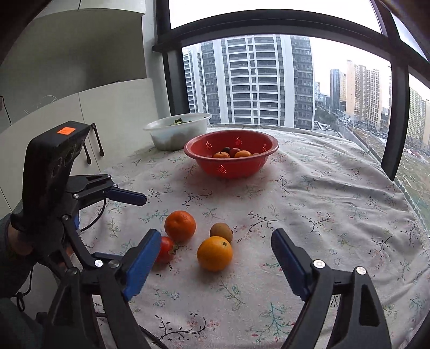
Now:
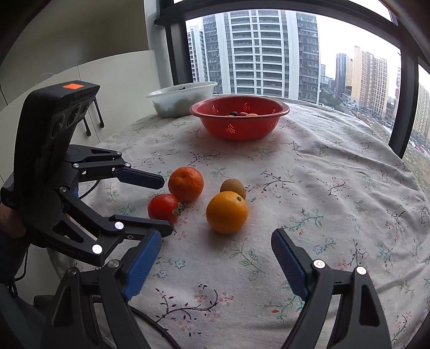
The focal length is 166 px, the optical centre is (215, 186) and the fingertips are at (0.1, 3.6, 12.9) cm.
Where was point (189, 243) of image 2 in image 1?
[183, 278]
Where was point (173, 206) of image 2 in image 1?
[169, 247]
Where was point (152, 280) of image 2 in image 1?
[152, 308]
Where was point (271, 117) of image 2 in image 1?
[260, 156]
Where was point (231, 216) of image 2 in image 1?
[218, 257]
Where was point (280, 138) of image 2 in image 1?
[269, 174]
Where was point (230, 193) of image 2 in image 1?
[218, 238]
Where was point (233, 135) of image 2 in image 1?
[224, 174]
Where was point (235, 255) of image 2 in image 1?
[221, 290]
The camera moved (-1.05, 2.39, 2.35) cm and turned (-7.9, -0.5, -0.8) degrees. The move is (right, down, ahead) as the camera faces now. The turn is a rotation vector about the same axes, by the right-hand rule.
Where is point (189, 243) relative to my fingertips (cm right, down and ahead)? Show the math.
Same point in image 1: (183, 278)
Lens distortion: too large to triangulate
Depth ~ 14.0 cm
Right of the camera ~ -2.4 cm
Down from the camera ~ 5.1 cm
From the fingertips = (right, down, depth) - fingertips = (-2.4, 5.1, 14.0) - (0.1, 3.6, 12.9) = (-2.5, 1.5, 1.1) cm
Between the fingers? maybe
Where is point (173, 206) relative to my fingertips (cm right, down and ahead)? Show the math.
Same point in image 1: (169, 247)
Lens distortion: too large to triangulate
Depth ~ 14.9 cm
Right of the camera = (x - centre x) * depth / focal length = (173 - 215) * 14.9 / 166 = -3.8 cm
Down from the camera = (y - centre y) * depth / focal length = (206 - 186) * 14.9 / 166 = 1.8 cm
From the fingertips = (right, down, depth) - fingertips = (-3.8, 1.8, 14.9) - (0.1, 3.6, 12.9) = (-3.9, -1.8, 2.0) cm
Between the fingers? no
